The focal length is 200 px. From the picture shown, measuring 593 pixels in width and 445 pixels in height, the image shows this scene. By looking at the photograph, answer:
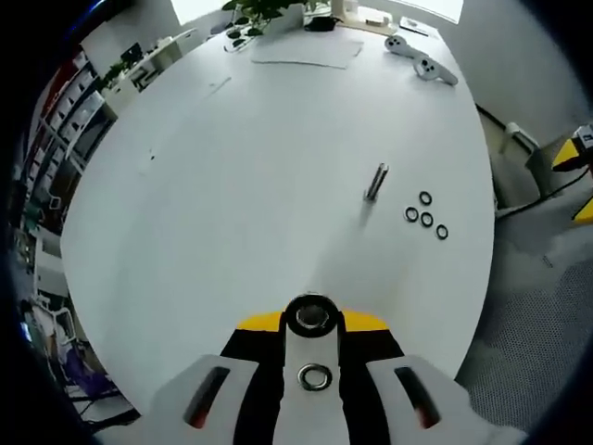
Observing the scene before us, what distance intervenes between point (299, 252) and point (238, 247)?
0.229ft

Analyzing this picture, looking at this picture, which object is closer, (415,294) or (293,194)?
(415,294)

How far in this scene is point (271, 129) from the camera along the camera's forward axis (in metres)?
0.261

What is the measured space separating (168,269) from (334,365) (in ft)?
0.768

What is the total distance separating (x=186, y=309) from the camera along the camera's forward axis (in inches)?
7.49

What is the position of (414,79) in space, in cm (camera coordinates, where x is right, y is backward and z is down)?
(23.9, -30.1, -33.1)

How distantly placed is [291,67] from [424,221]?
407 millimetres

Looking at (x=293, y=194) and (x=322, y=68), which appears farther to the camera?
(x=322, y=68)

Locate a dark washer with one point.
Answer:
(290, 316)

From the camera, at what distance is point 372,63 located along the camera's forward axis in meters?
0.323

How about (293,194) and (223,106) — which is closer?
(293,194)

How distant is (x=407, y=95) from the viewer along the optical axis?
277 millimetres

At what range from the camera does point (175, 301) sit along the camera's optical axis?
19.4 centimetres

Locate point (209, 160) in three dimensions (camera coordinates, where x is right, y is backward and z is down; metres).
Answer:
(-0.147, -0.253, -0.097)

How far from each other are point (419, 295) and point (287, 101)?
0.340 m

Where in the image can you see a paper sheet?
(306, 51)

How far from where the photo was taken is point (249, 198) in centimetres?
22.7

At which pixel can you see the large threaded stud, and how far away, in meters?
(311, 318), 0.124 meters

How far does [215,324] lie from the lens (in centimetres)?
18.4

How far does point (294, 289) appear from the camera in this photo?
192 millimetres

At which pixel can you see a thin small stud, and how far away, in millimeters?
[375, 182], 179 millimeters
